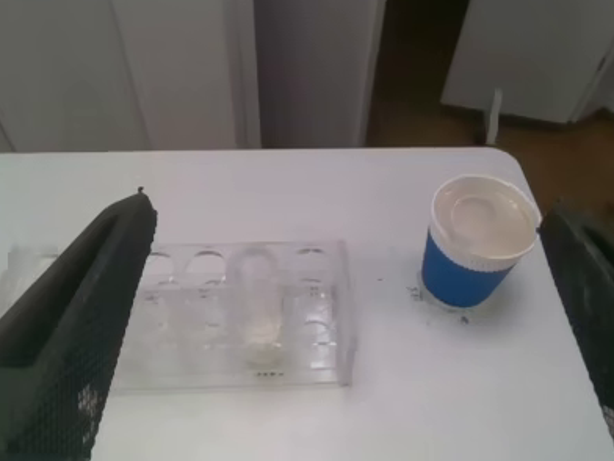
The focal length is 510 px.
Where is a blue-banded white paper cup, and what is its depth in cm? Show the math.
Position in the image: (484, 215)
Opposite edges: (471, 306), (490, 177)
Apparent size = √((490 − 471)² + (306 − 177)²) = 130 px
True size ≈ 9.9 cm
Depth = focal length × true size ÷ apparent size = 510 × 9.9 ÷ 130 = 38.8 cm
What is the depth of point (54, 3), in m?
1.105
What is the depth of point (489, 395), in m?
0.367
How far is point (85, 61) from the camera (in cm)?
121.5
